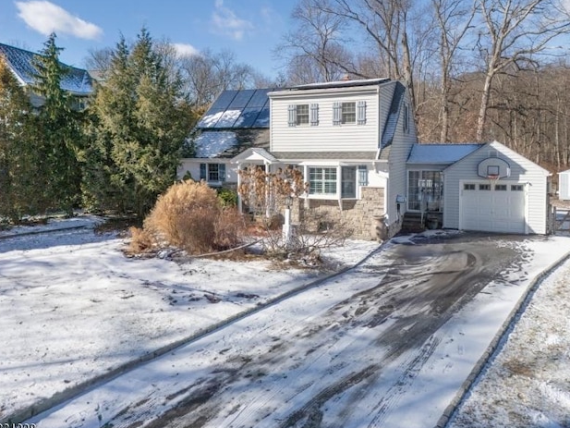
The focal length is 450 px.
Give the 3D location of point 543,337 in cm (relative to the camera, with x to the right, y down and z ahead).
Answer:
(405, 194, 701)

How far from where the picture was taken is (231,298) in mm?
8835

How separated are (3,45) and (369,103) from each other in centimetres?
2847

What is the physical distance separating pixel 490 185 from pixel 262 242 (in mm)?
10192

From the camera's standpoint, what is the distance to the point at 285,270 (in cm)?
1102

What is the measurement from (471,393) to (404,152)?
47.4 ft

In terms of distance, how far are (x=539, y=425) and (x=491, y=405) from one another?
486 mm

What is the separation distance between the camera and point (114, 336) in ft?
22.3

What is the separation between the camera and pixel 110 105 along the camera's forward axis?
17.5 m

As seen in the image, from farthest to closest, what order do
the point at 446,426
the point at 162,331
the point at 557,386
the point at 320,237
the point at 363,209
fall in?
the point at 363,209
the point at 320,237
the point at 162,331
the point at 557,386
the point at 446,426

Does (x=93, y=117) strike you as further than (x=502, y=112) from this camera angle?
No

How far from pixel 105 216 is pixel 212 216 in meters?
9.77

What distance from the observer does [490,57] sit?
2851 cm

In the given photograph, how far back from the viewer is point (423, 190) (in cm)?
1937

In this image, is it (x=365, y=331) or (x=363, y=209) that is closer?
(x=365, y=331)

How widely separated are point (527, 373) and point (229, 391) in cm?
383

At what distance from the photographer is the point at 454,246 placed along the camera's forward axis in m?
14.9

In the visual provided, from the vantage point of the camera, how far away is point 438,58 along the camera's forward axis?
31027 millimetres

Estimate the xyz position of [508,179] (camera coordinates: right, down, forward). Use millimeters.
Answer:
(8584, -1313, 17174)

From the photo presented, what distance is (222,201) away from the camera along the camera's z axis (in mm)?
16062

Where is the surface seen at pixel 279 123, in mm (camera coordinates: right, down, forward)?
(-221, -3604, 17737)

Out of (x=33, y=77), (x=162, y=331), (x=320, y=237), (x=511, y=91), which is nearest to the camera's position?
(x=162, y=331)
